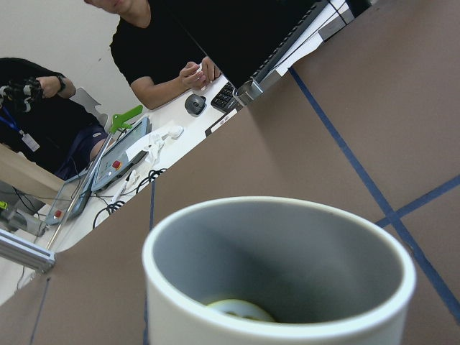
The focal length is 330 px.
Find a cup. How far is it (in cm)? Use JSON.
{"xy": [243, 269], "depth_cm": 15.0}
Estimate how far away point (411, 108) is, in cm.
42.6
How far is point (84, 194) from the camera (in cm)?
128.1
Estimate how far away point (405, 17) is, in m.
0.534
